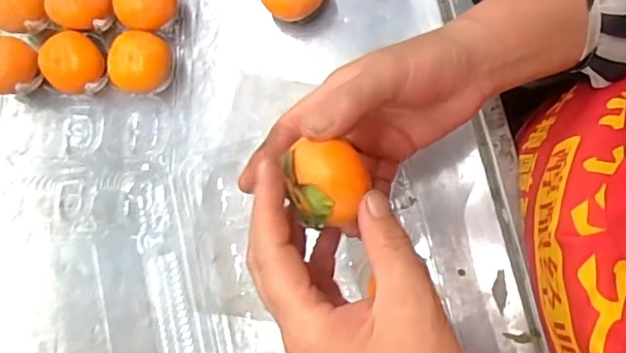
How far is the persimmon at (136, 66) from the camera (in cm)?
44.5
